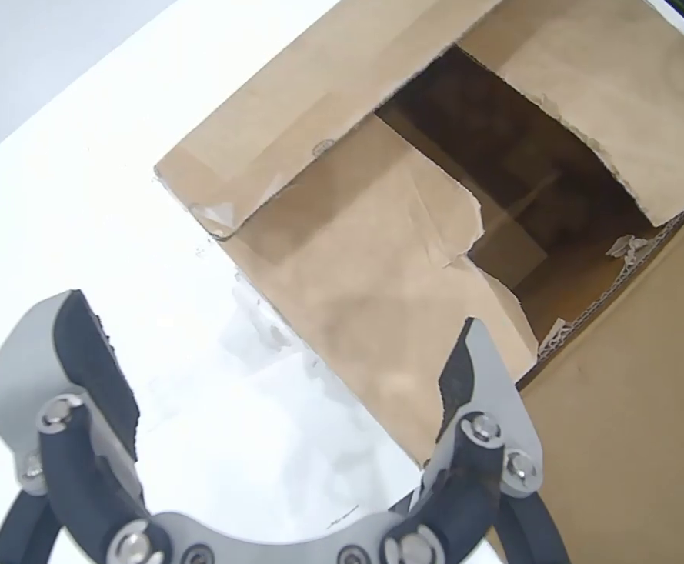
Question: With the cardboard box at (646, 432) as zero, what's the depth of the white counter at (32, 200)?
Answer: roughly 0.202 m

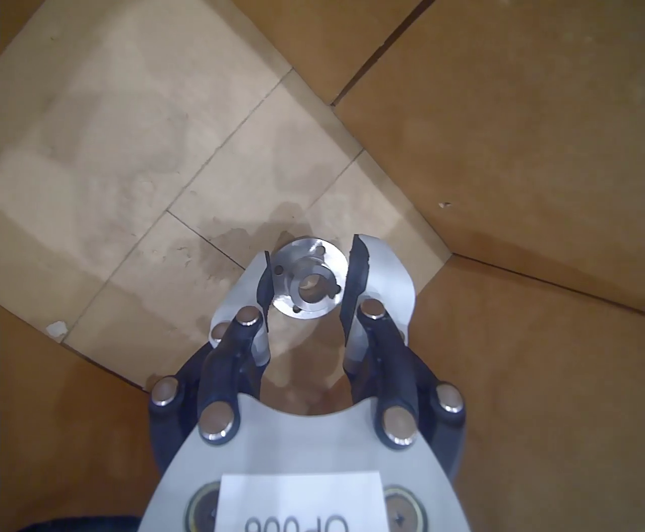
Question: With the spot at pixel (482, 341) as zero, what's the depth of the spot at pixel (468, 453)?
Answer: roughly -0.027 m

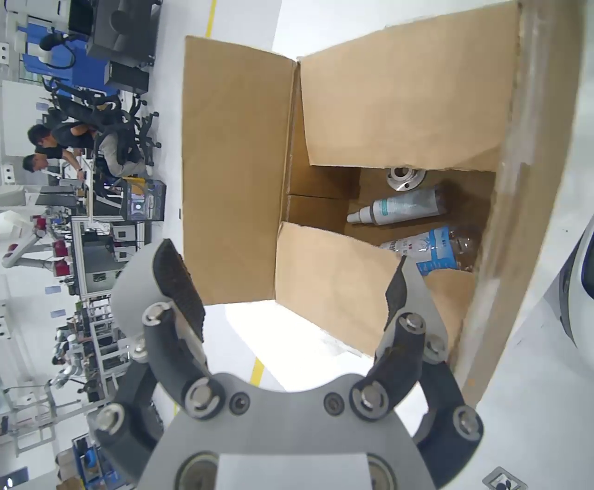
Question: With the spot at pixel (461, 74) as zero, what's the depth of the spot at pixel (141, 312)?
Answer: roughly -0.069 m

